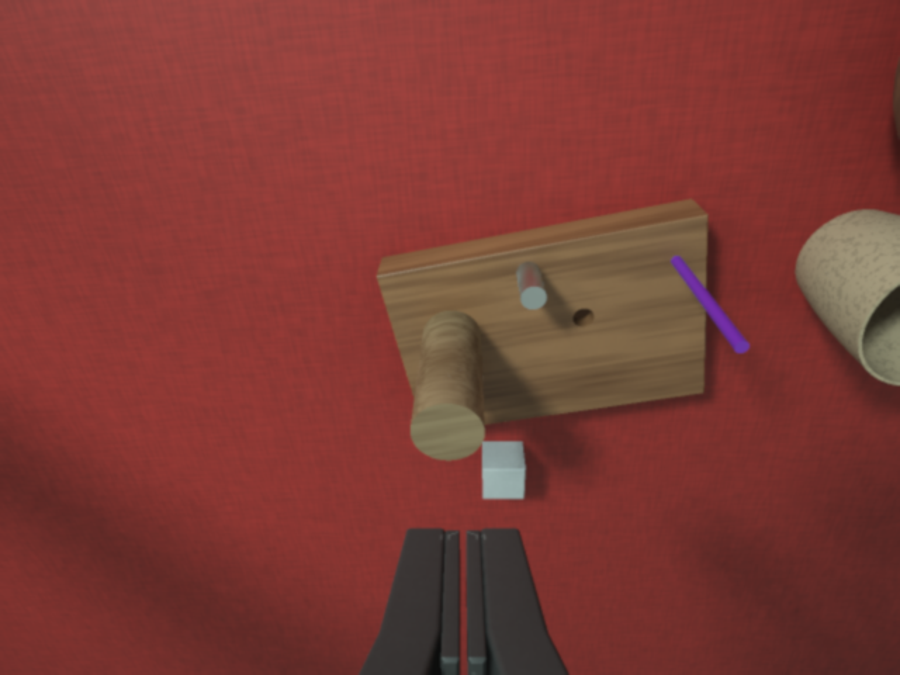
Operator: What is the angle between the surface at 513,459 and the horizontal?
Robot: 90°
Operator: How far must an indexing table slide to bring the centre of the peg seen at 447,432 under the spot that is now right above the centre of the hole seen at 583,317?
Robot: 5.4 cm
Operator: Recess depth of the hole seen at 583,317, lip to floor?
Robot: 0.7 cm
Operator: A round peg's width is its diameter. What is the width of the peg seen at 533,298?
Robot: 0.9 cm
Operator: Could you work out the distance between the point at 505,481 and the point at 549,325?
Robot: 8.8 cm
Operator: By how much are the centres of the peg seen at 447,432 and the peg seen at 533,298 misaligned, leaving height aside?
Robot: 4.2 cm
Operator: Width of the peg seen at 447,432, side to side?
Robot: 2.4 cm
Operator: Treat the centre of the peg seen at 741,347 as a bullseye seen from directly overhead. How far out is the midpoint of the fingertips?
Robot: 8.0 cm
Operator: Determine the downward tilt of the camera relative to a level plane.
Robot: 58°
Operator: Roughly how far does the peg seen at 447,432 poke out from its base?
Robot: 6.0 cm
